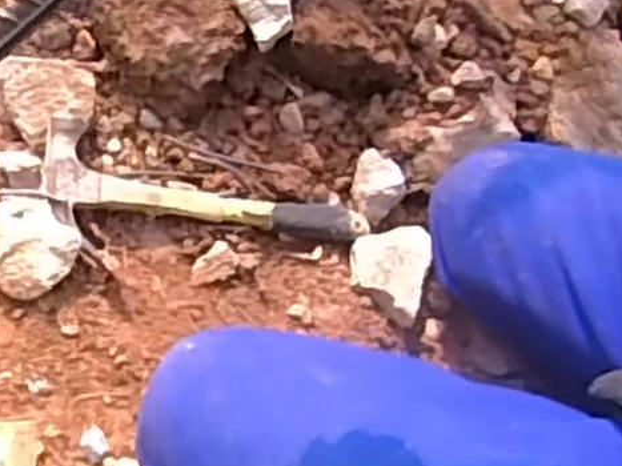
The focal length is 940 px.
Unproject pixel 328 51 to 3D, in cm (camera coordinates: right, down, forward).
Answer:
(1.3, -15.8, 81.8)

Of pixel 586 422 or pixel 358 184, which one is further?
pixel 358 184

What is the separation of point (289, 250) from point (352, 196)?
0.085 meters

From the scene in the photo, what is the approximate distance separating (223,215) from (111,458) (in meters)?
0.223

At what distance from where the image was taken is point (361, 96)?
2.858 feet

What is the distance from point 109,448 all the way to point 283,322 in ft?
0.603

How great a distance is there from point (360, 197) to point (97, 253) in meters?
0.253

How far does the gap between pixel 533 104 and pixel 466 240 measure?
0.720 ft

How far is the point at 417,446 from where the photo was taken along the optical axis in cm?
50.2

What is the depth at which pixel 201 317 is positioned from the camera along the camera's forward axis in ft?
2.340

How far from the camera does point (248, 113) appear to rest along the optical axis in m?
0.811

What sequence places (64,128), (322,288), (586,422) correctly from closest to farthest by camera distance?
(586,422)
(64,128)
(322,288)

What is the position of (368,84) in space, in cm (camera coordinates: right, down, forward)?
(4.9, -13.5, 86.2)

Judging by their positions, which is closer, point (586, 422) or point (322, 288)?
point (586, 422)

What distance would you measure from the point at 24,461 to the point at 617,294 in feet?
1.341

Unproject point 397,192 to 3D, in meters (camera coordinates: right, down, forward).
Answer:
(0.072, -0.036, 0.831)

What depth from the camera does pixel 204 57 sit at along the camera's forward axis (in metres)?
0.771

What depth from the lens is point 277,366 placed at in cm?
54.5

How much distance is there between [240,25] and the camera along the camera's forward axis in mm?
786

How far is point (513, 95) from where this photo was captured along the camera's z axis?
0.918m

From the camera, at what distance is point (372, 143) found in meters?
0.856

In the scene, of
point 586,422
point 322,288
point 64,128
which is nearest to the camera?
point 586,422
